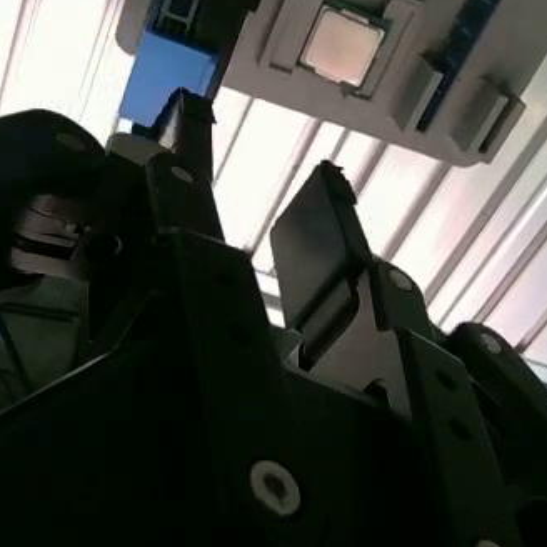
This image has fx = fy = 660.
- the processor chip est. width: 1.3 in
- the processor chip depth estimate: 12.7 in
